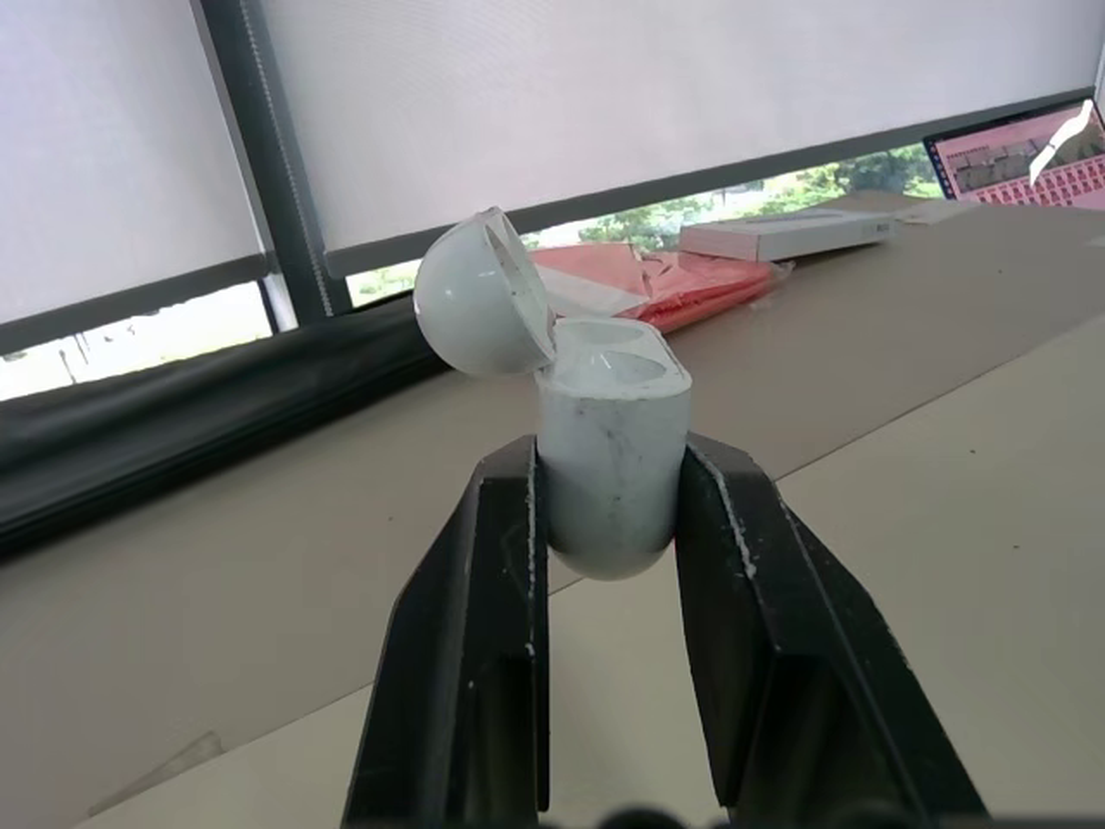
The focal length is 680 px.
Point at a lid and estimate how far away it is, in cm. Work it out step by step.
Pixel: (480, 303)
Edge pixels: (446, 233), (515, 372)
Apparent size = √((515 - 446)² + (372 - 233)²) = 155 px
Real size ≈ 1.9 cm
Distance = focal length × real size / apparent size = 680 × 1.9 / 155 = 8.3 cm
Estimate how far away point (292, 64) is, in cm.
63.8
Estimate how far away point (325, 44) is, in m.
0.646
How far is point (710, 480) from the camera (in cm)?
7.9
